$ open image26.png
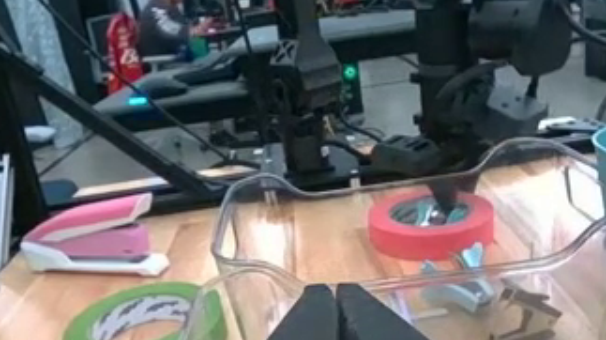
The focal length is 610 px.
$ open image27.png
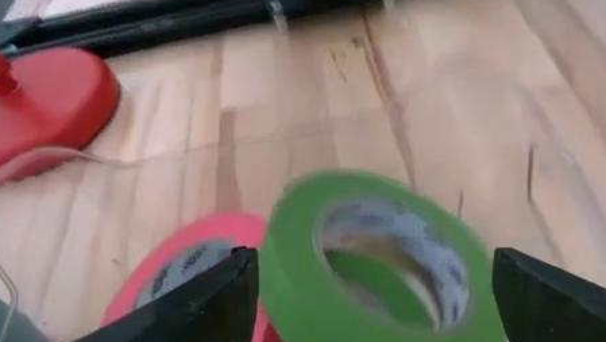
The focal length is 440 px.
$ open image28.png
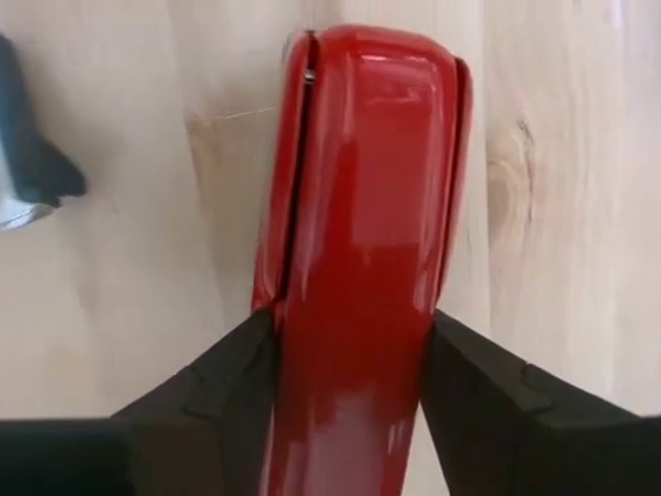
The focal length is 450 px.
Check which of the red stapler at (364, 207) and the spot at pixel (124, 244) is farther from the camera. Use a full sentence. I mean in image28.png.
Between the red stapler at (364, 207) and the spot at pixel (124, 244), the one lying at greater depth is the spot at pixel (124, 244).
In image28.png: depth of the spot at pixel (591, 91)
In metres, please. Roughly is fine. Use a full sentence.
The distance from the camera to the spot at pixel (591, 91) is 0.14m.
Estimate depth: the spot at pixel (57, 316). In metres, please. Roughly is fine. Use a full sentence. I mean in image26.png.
The distance from the camera to the spot at pixel (57, 316) is 0.54m.
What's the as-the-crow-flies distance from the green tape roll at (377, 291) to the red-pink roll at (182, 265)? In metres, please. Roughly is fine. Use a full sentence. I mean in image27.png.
From the green tape roll at (377, 291) to the red-pink roll at (182, 265) it is 0.11m.
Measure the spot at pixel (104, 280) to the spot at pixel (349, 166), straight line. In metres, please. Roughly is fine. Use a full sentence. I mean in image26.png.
Measured point to point, the spot at pixel (104, 280) and the spot at pixel (349, 166) are 0.33m apart.
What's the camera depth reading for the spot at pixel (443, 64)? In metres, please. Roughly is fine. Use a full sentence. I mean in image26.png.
From where the picture was taken, the spot at pixel (443, 64) is about 0.55m away.
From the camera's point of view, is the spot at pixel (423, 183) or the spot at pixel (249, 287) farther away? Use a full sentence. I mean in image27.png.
Of the pair the spot at pixel (249, 287) and the spot at pixel (423, 183), the one farther out is the spot at pixel (423, 183).
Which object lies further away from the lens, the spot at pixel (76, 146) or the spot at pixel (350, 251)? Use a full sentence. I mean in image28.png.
Of the spot at pixel (76, 146) and the spot at pixel (350, 251), the one with the larger depth is the spot at pixel (76, 146).
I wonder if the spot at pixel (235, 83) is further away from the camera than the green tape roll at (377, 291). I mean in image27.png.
Yes.
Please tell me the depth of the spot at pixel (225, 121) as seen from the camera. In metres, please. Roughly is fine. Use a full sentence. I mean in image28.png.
The distance from the camera to the spot at pixel (225, 121) is 0.14m.
